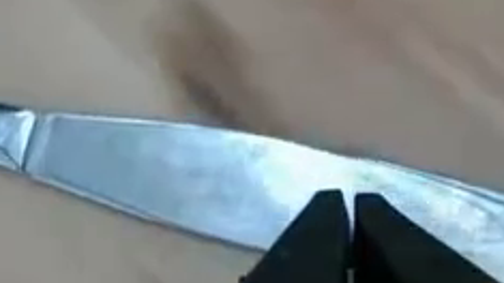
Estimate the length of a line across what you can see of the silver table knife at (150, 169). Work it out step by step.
Actual size ≈ 1.6 cm
Opposite edges: (139, 217), (162, 123)
Size in the image = sqrt((162 - 139)^2 + (217 - 123)^2) = 97 px
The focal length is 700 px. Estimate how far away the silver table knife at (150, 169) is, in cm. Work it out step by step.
Distance from the camera = focal length * actual size / size in the image = 700 * 1.6 / 97 = 11.5 cm
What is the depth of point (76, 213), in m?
0.11
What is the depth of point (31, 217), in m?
0.11
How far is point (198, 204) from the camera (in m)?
0.11
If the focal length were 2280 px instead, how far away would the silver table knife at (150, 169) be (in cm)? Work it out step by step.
Distance from the camera = focal length * actual size / size in the image = 2280 * 1.6 / 97 = 37.6 cm
